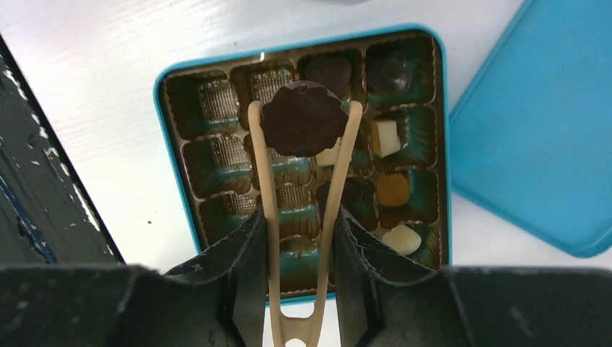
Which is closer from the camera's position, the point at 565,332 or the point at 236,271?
the point at 565,332

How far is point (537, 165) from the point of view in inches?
10.14

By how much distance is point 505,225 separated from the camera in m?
0.28

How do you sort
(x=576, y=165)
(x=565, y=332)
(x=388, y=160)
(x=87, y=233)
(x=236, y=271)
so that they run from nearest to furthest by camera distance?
(x=565, y=332) → (x=236, y=271) → (x=388, y=160) → (x=576, y=165) → (x=87, y=233)

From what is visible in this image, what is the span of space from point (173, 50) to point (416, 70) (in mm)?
181

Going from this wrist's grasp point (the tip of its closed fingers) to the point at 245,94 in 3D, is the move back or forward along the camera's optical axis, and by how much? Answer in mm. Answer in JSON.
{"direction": "forward", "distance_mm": 68}

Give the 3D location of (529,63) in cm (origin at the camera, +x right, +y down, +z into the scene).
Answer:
(17.1, -8.4, 23.5)

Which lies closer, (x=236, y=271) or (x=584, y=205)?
(x=236, y=271)

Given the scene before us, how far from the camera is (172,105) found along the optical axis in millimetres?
204

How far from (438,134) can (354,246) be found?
14.1 centimetres

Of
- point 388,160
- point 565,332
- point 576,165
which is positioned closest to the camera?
point 565,332

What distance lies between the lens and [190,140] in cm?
21.1

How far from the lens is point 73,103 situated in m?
0.25

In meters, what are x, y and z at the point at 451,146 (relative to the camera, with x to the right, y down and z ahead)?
(0.120, -0.023, 0.254)

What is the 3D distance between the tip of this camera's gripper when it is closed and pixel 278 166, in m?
0.09

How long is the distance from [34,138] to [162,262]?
0.15 m

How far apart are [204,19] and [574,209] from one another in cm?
34.3

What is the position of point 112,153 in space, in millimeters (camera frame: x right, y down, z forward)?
(-164, -18, 265)

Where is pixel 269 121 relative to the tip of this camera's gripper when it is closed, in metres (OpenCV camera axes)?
(-0.010, -0.034, -0.045)

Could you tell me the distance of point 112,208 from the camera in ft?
0.92

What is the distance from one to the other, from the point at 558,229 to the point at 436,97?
187 mm

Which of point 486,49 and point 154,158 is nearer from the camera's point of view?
point 486,49

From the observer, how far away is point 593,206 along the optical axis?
0.27 metres

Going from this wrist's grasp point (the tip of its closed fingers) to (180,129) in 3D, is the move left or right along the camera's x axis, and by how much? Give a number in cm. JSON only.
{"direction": "left", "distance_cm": 8.2}

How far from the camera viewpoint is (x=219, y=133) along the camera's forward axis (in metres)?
0.22

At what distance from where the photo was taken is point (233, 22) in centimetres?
23.3

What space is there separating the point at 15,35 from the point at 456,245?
1.320ft
